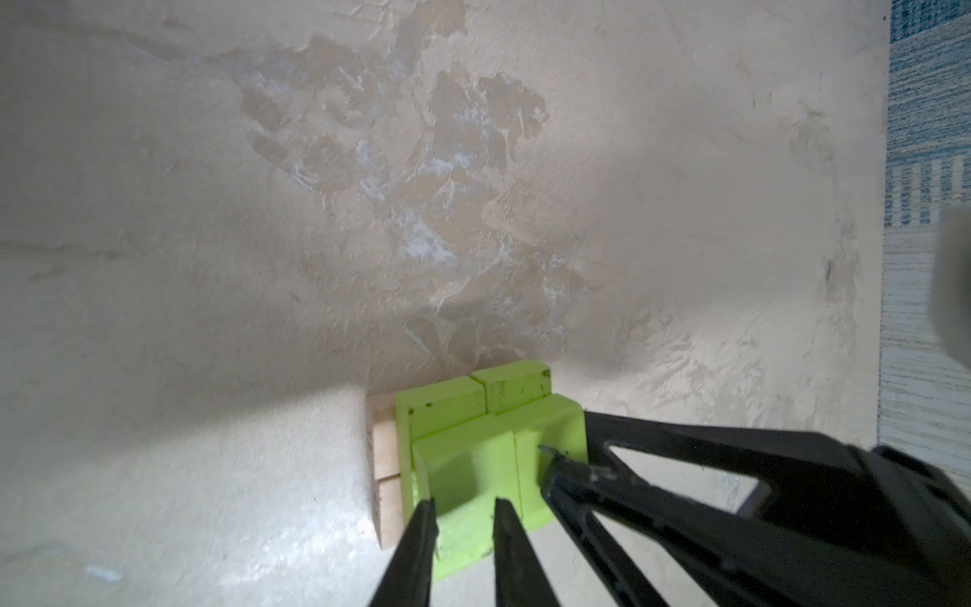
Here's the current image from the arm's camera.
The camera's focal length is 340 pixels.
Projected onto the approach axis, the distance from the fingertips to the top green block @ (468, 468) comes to 9 millimeters.
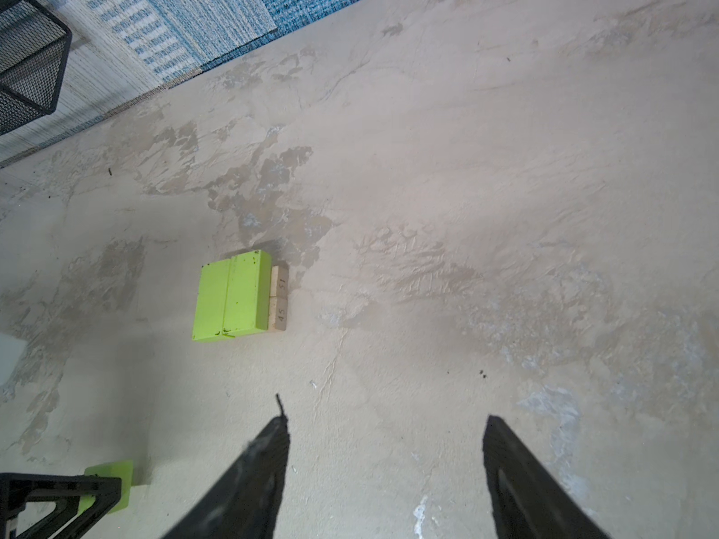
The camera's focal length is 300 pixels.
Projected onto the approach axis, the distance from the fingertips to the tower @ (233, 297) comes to 143 millimeters.
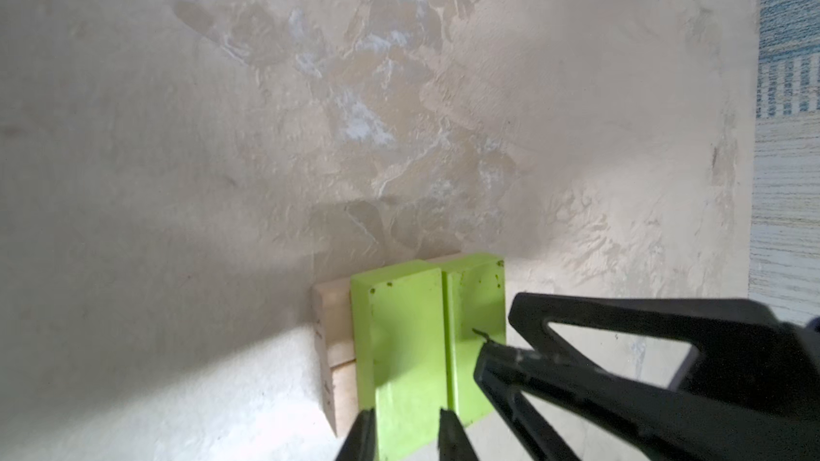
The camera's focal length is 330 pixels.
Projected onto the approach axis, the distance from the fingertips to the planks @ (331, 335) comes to 23 millimeters.
